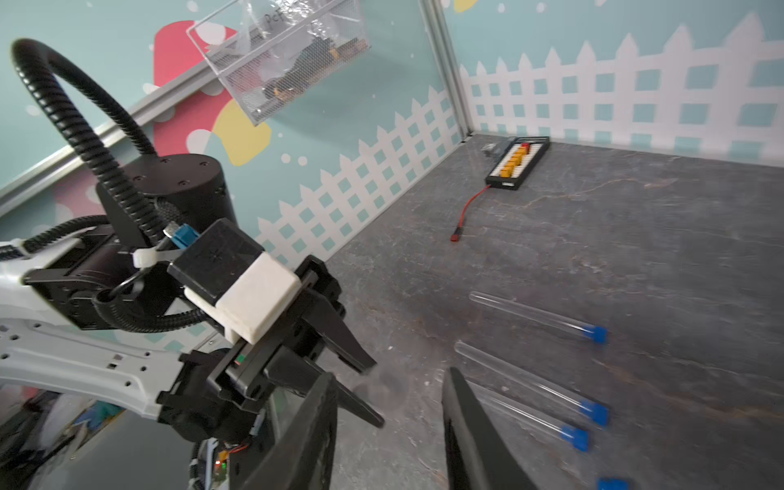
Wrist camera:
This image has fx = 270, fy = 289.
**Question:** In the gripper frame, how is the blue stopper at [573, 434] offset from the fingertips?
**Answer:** Move 176 mm right, 184 mm down and 93 mm forward.

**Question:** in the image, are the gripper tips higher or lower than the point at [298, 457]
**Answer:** The gripper tips are higher in the image.

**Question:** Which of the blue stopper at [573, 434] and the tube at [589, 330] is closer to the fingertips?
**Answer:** My pick is the blue stopper.

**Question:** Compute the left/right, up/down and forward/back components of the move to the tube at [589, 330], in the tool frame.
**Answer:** The TCP reaches the tube at [589, 330] after a tool-frame translation of 228 mm right, 138 mm down and 172 mm forward.

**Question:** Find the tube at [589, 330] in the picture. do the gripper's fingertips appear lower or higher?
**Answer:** The gripper's fingertips are lower in the picture.

